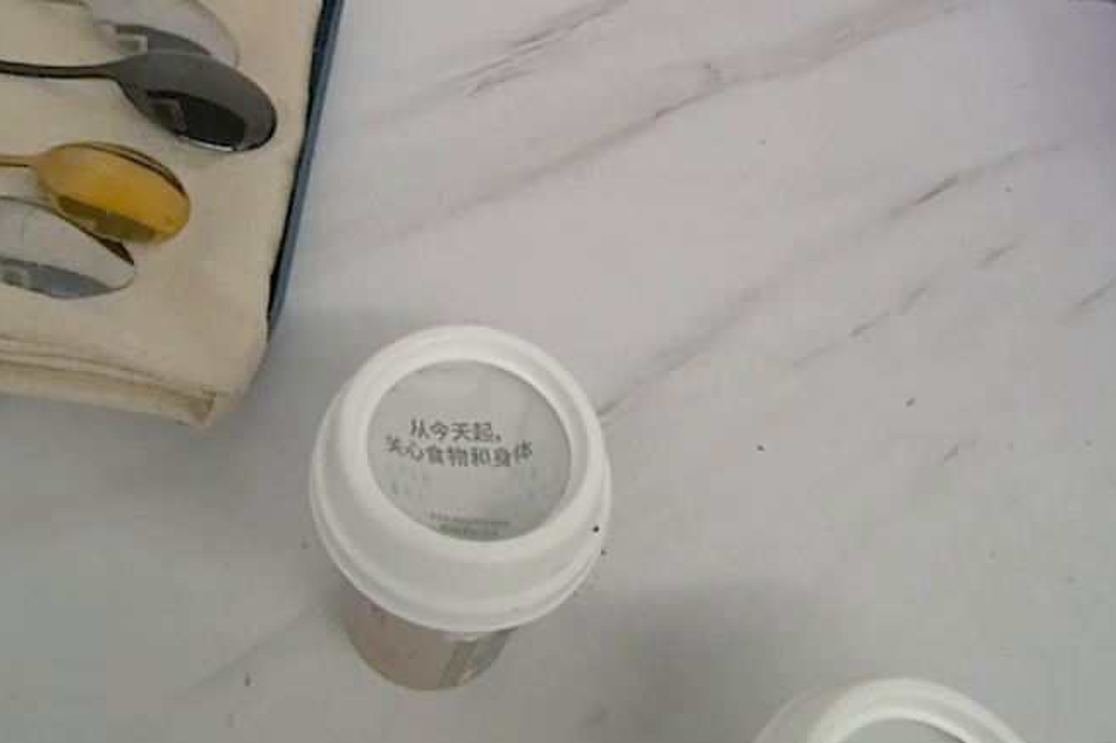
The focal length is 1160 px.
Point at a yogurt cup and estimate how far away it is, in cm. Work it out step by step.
Position in the image: (464, 450)
Endpoints: (413, 335), (507, 637)
Apparent span = sqrt((507 - 413)^2 + (637 - 335)^2) = 316 px
Real span ≈ 7.0 cm
Depth = focal length * real span / apparent span = 1160 * 7.0 / 316 = 25.7 cm
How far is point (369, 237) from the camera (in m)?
0.404
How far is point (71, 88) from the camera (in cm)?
40.1
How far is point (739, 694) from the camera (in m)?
0.326
